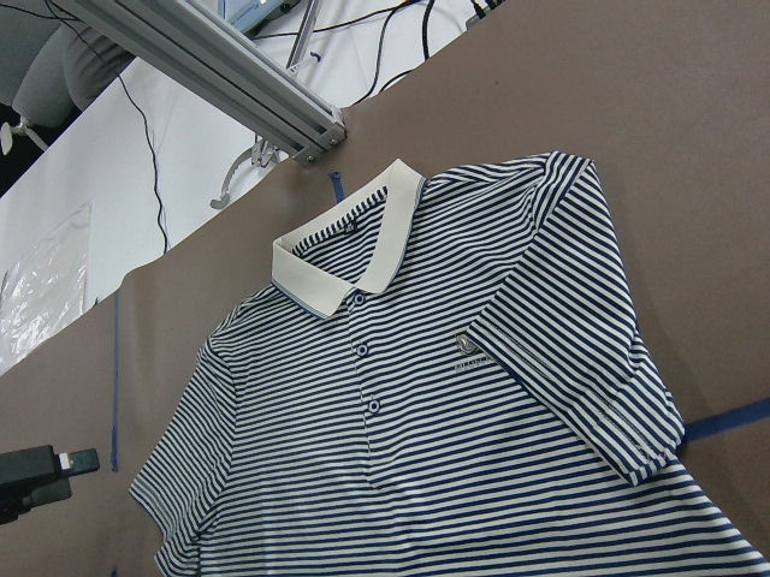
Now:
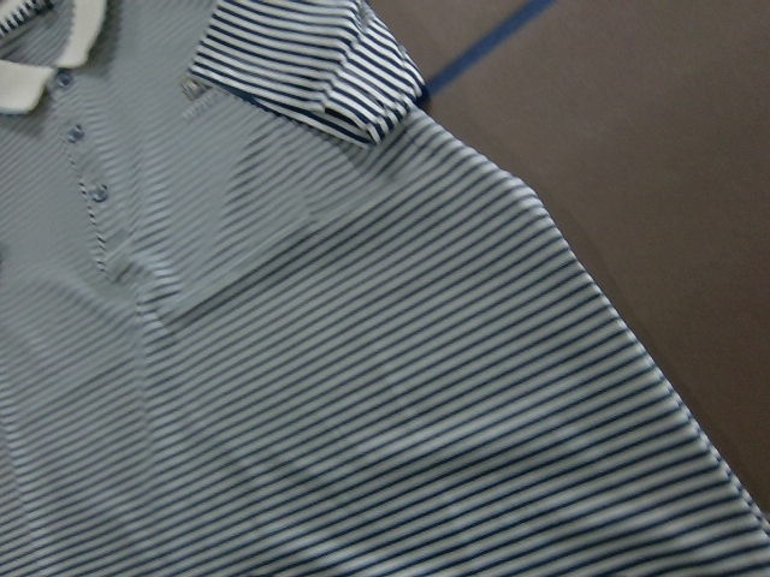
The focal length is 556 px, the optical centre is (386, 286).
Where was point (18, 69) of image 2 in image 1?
[325, 277]
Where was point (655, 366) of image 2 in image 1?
out of view
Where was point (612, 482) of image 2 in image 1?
out of view
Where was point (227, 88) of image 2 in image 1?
[498, 360]
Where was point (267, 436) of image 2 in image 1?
out of view
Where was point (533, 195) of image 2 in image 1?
out of view
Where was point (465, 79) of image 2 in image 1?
[725, 441]
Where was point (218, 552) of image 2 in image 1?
out of view
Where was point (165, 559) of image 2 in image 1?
out of view
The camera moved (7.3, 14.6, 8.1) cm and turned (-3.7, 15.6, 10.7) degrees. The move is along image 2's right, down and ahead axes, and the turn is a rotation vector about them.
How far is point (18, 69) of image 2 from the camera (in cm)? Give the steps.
Same point in image 1: (325, 277)
Lens distortion: small
Without the rotation = (325, 277) rotated by (3.7, -15.6, -10.7) degrees = (159, 266)
Parallax in y = 266 - 69 = 197 px
Pixels from centre = 266 - 286 = -20 px
Depth = (focal length * move down - pixels from centre * move ahead) / parallax = (556 * 14.6 - (-20) * 8.1) / 197 = (8117.6 - (-162)) / 197 = 8279.6 / 197 = 42.0 cm
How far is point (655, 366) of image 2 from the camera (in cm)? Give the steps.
Same point in image 1: out of view, so can't triangulate
Estimated depth ≈ 23.7 cm
